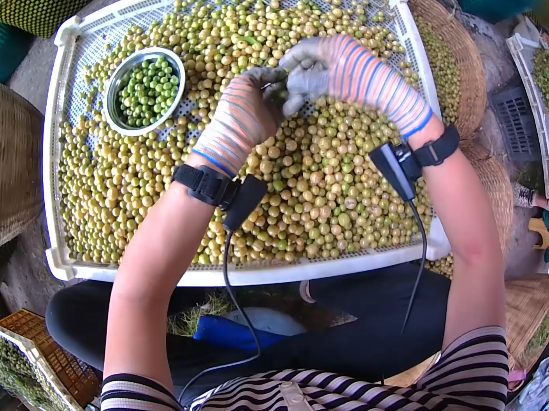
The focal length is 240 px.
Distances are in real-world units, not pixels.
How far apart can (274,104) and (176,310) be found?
66.0 centimetres

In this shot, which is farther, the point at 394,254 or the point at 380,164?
the point at 394,254

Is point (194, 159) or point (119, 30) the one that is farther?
point (119, 30)

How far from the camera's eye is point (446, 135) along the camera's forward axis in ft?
0.63

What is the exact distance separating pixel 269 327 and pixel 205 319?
0.15 meters

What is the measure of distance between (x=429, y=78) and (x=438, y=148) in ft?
0.89

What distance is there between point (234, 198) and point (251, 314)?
0.38 m

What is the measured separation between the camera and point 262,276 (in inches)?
14.20

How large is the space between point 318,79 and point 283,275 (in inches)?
10.91

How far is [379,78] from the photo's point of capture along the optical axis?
18.8 cm

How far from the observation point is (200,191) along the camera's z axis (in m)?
0.24

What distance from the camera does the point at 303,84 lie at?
0.770ft

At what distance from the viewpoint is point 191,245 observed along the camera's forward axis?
25.3 centimetres

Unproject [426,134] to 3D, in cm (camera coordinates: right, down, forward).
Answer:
(15.3, -6.8, 19.7)

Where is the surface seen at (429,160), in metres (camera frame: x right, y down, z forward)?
(0.163, -0.045, 0.211)

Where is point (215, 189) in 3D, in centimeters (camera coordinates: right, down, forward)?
(-6.1, -1.7, 24.5)

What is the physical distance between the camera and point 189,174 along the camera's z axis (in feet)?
0.79

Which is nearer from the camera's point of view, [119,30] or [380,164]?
[380,164]

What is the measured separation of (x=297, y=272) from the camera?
0.36 metres

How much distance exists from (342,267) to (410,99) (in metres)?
0.27

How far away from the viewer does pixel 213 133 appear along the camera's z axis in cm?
24.8
